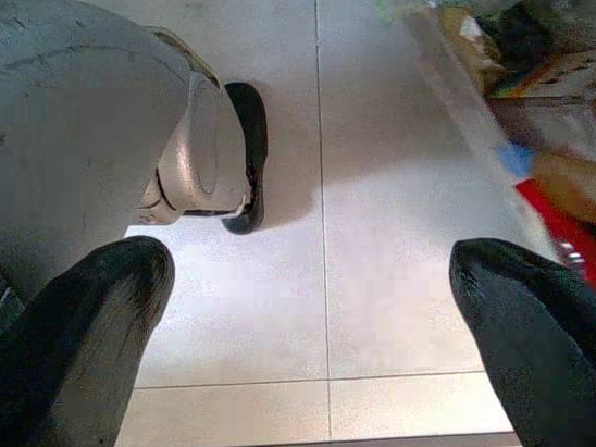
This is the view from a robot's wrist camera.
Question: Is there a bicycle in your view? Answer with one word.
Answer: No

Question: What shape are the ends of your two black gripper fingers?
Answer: The ends of the fingers are rounded.

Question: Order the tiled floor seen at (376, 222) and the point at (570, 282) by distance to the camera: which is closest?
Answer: the point at (570, 282)

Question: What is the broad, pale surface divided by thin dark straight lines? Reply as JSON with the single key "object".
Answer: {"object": "tiled floor"}

